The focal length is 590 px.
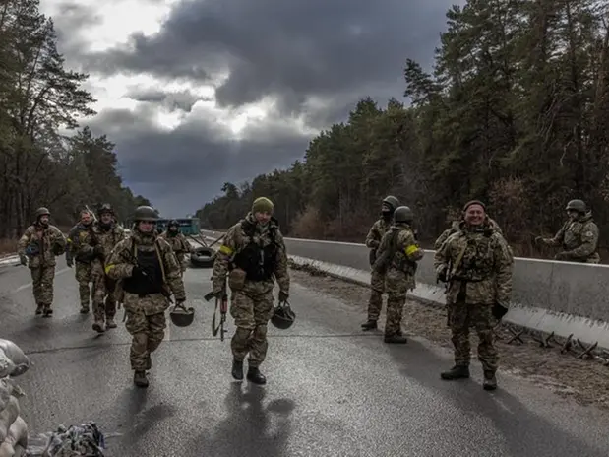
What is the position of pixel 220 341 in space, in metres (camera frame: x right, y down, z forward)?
(-1.14, 1.53, 8.03)

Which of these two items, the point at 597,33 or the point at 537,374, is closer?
the point at 537,374

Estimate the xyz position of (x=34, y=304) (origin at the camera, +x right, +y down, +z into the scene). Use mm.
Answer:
(-5294, 1498, 11465)

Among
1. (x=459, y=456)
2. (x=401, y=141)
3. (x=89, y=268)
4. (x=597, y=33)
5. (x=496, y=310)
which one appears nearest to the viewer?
(x=459, y=456)

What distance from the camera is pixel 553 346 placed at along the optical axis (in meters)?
7.49

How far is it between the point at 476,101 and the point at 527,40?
973cm

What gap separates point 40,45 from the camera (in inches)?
1668

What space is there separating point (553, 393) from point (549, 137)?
27609mm

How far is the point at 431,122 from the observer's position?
4489 centimetres

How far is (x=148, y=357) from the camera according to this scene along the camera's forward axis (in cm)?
612

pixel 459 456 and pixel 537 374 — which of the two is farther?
pixel 537 374

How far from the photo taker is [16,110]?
3758 cm

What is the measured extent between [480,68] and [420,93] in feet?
37.7

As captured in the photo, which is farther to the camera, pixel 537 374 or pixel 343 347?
pixel 343 347

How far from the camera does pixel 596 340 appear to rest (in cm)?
694

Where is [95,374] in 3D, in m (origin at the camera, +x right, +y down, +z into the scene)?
(-2.23, 1.56, 6.27)

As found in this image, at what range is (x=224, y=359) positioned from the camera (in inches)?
277

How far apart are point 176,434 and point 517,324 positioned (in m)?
5.65

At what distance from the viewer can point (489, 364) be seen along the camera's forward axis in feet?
19.6

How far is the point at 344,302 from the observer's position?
40.2ft

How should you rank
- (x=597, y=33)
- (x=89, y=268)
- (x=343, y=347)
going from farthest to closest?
(x=597, y=33) > (x=89, y=268) > (x=343, y=347)

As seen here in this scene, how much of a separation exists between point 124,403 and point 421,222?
43653 mm

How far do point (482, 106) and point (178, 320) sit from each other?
1455 inches
